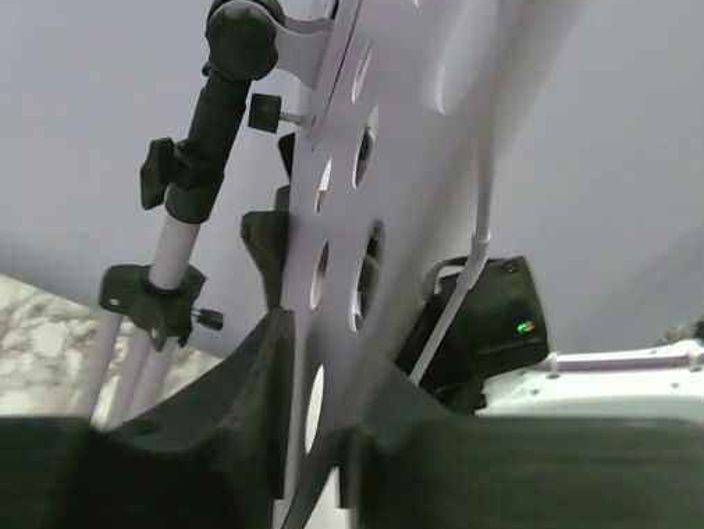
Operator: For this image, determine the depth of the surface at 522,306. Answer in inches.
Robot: roughly 13.8 in
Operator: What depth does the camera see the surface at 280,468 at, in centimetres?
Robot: roughly 10.8 cm
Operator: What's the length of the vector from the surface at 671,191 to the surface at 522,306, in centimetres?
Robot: roughly 40.5 cm
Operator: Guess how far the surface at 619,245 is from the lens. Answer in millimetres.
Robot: roughly 677 mm
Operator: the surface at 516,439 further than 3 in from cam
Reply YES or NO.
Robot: NO
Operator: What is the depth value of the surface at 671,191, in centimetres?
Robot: roughly 63.7 cm
